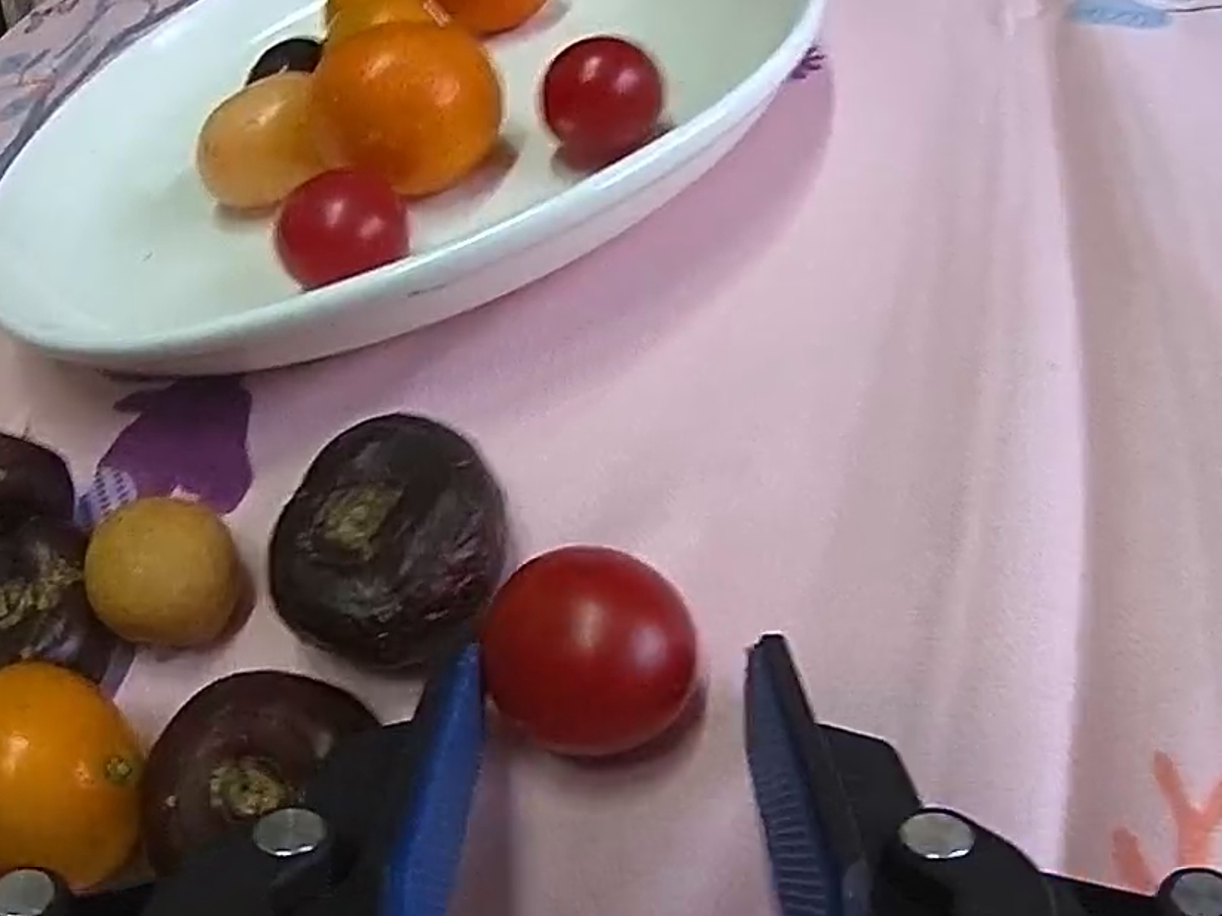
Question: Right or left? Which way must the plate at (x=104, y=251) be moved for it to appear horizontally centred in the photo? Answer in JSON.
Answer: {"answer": "right"}

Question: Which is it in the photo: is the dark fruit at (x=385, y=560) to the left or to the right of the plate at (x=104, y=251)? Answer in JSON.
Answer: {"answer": "right"}

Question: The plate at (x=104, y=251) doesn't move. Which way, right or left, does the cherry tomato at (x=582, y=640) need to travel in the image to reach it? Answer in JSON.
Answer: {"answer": "left"}

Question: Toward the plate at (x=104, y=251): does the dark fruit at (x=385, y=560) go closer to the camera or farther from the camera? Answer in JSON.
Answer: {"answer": "farther"}

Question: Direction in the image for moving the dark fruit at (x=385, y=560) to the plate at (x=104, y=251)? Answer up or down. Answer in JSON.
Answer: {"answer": "up"}

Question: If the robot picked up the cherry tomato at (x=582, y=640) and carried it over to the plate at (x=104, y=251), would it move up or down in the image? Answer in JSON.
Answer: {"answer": "up"}

